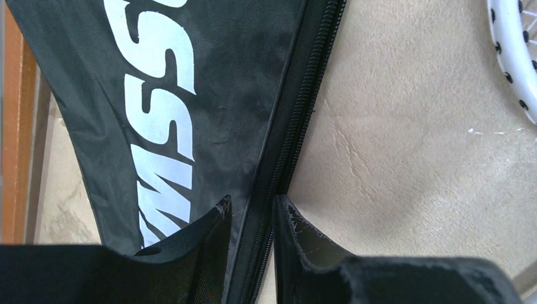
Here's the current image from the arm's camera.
To be in line with the bag near (183, 77), the fingertips should slide 0.042 meters left.
The distance from the fingertips to the zip is 0.051 meters.
The approach depth from the fingertips to the bag near (183, 77) is about 0.054 meters.
